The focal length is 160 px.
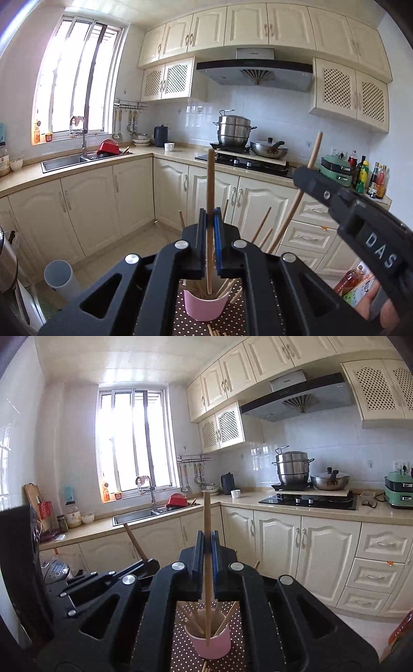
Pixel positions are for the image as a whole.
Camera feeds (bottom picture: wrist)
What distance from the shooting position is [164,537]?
1218 mm

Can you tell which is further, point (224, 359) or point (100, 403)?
point (100, 403)

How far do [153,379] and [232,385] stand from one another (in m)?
1.047

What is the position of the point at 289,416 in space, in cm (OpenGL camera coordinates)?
(79.0, 75.7, -126.0)

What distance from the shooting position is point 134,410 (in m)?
1.611

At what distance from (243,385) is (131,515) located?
1.576 m

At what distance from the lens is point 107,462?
58.71 inches

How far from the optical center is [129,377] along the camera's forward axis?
130.9cm

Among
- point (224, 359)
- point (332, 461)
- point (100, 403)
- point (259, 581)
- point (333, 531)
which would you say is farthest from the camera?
point (100, 403)

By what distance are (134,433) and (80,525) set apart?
1199mm

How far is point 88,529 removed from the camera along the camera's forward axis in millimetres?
1015

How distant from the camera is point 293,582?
6.1 cm

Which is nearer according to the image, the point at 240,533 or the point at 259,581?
the point at 259,581

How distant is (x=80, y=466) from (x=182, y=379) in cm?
163.2

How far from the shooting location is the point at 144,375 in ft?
4.584

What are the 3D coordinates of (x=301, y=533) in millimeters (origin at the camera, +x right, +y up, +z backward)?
(599, -240, -875)

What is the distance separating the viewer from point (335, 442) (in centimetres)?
97.6
